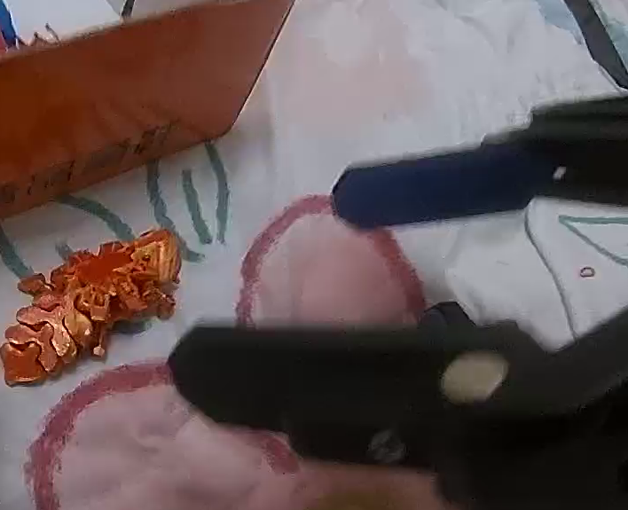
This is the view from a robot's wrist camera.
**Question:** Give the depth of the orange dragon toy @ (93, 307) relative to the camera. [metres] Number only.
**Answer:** 0.16

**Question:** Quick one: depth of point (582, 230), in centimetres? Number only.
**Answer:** 31

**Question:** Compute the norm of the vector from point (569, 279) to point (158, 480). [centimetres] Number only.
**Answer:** 23

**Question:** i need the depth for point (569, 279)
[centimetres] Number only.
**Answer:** 28

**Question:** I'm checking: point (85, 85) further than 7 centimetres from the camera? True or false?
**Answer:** True

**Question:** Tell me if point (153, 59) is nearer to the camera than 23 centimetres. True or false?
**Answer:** True

